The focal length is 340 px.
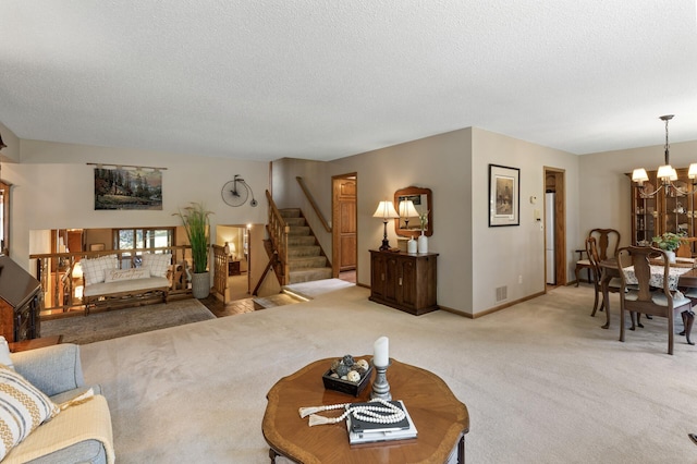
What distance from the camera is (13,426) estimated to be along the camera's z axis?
4.33 feet

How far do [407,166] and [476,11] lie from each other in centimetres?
322

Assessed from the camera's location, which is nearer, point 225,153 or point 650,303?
point 650,303

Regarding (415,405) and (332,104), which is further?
(332,104)

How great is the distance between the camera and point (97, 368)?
2930mm

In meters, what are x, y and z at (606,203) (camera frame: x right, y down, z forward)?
(4.51, -0.51, 5.88)

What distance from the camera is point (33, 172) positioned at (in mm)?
4832

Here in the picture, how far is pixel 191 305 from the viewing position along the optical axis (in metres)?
5.36

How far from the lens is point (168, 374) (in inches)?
110

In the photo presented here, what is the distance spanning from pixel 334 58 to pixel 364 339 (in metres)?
2.64

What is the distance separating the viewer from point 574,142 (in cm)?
505

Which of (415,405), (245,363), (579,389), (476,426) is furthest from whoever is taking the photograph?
(245,363)

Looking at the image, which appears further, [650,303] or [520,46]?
[650,303]

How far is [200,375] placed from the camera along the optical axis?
9.06 feet

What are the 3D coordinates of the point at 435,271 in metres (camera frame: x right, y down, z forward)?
(1.18, 0.54, 4.56)

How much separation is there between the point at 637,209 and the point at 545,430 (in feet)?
16.9

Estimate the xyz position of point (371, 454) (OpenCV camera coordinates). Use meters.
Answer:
(0.09, 0.81, 1.22)

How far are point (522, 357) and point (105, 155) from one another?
625 centimetres

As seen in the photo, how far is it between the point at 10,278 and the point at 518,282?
5.76 m

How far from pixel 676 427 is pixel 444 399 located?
166 centimetres

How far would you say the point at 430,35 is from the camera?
6.59ft

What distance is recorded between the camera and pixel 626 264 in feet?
13.0

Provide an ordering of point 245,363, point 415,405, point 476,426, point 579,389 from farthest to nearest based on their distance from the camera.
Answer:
point 245,363, point 579,389, point 476,426, point 415,405
